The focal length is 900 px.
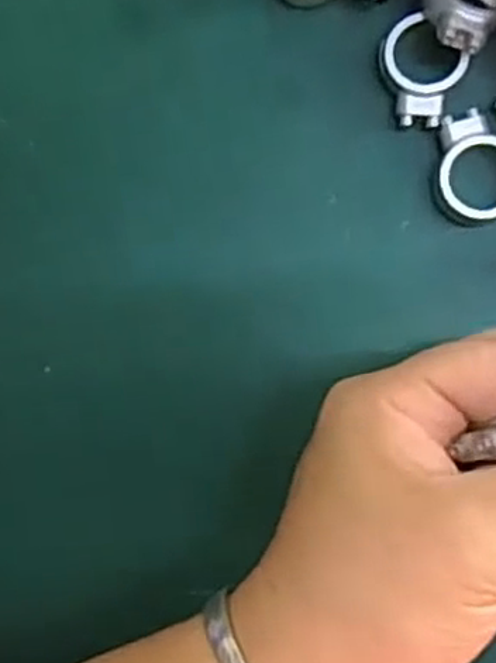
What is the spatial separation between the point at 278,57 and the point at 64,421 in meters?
0.14

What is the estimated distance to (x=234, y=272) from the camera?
29.1 centimetres

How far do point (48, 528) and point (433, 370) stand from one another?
0.445 feet

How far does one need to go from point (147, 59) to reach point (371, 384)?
0.14 metres

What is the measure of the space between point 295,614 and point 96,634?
9.4 centimetres

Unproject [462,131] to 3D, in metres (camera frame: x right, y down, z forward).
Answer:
(0.065, -0.061, 0.287)

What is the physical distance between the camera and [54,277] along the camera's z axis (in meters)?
0.29

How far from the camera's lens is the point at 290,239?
0.956 feet

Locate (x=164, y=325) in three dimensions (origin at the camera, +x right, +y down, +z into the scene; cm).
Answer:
(-2.8, -0.2, 29.2)

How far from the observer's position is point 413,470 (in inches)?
8.29

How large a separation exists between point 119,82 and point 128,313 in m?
0.08

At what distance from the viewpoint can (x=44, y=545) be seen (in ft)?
0.94

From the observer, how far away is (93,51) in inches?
11.75

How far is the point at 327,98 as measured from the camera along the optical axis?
0.29 m

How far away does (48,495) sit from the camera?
0.29 metres

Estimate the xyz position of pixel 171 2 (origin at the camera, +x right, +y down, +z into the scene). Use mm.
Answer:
(-26, -107, 296)

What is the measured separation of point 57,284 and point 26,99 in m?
0.06

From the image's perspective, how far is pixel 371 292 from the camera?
11.40 inches
